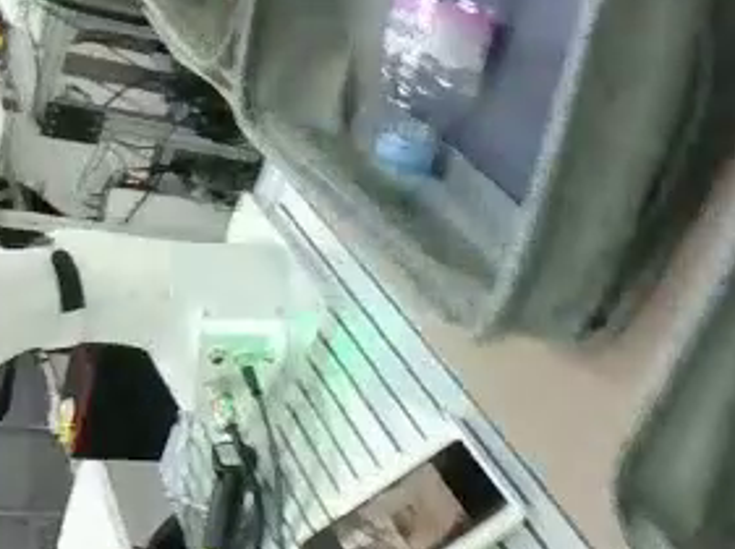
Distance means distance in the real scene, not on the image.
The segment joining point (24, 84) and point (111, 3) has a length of 28.6 cm.
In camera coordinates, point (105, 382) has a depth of 234.3 cm.
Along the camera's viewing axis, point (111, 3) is 215.6 cm out.
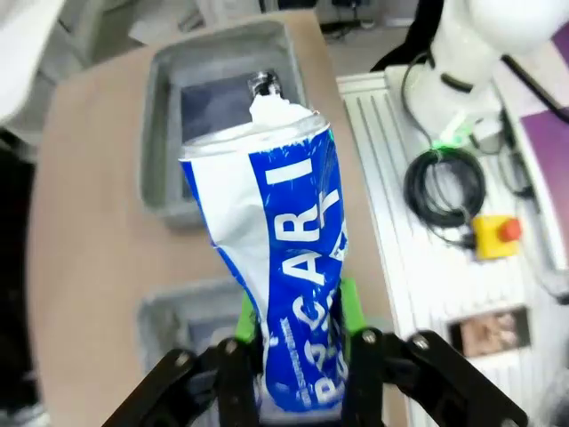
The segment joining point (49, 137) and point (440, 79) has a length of 74.5 cm.
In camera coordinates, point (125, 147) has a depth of 48.9 cm.
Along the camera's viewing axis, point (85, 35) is 176.3 cm out.
